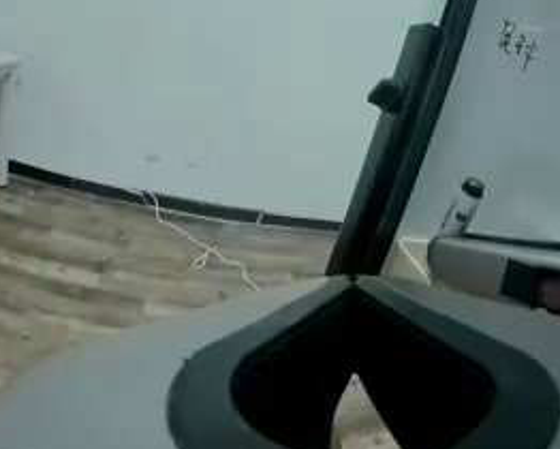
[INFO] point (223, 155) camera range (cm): 201
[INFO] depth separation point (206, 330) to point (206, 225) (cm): 207
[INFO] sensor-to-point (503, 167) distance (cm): 25
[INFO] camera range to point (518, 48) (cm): 19
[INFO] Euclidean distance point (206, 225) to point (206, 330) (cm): 212
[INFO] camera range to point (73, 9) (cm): 145
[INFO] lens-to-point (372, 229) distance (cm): 24
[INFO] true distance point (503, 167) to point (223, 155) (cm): 189
